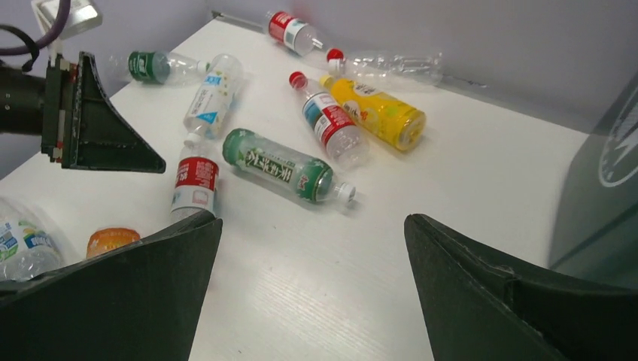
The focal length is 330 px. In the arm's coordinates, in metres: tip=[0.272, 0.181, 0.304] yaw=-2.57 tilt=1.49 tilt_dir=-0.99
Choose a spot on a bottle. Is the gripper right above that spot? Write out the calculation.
Bottle: at (338, 133)
Spot straight below the gripper: (340, 336)
Gap right in the picture: about 0.008 m
Gap up in the picture: about 0.272 m
Picture right, in the arm's axes = (cos(yaw), sin(yaw)) = (cos(-2.57), sin(-2.57)) = (-0.841, -0.541)
Picture up, in the arm's axes = (-sin(yaw), cos(yaw)) = (0.541, -0.841)
Move = gap right * picture right + gap up * picture up = 0.008 * (-0.841, -0.541) + 0.272 * (0.541, -0.841) = (0.140, -0.233) m
Goal = tip + move = (0.272, 0.181) + (0.140, -0.233) = (0.412, -0.052) m
Length of the move = sqrt(0.140^2 + (-0.233)^2) = 0.272 m
Lined up (within 0.02 m)? 0.272 >= 0.02, so no
